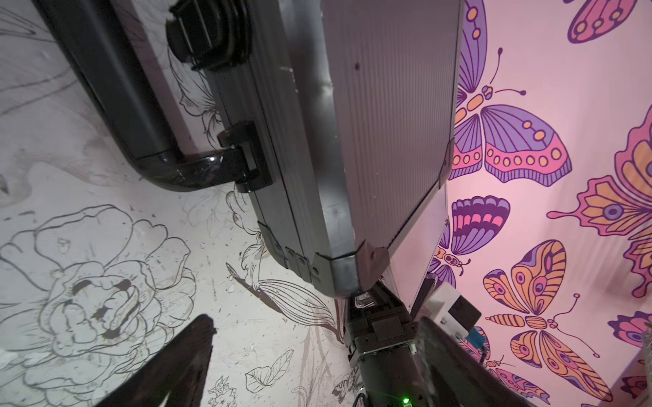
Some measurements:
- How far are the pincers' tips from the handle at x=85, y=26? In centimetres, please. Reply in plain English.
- The straight-line distance between the gripper tips and the handle at x=85, y=26 is 15.3 centimetres.
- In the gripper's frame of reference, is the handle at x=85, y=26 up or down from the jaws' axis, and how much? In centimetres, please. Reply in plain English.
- The up/down move of the end effector in its own frame that lines it up with the handle at x=85, y=26 is 10.6 centimetres up.
